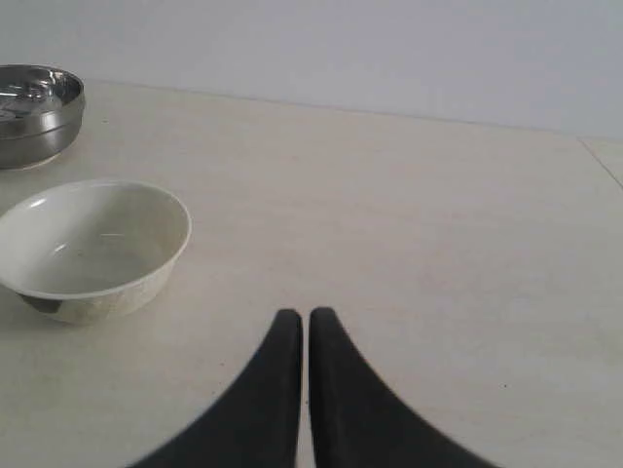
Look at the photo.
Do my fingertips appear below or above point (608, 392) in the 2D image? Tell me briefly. In the 2D image, the fingertips are above point (608, 392).
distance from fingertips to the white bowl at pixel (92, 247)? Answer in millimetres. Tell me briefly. I estimate 316mm.
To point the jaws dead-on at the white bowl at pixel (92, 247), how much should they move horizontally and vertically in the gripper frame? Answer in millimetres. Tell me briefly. Go 170mm left and 88mm down.
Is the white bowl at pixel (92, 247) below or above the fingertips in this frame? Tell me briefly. The white bowl at pixel (92, 247) appears above the fingertips in the frame.
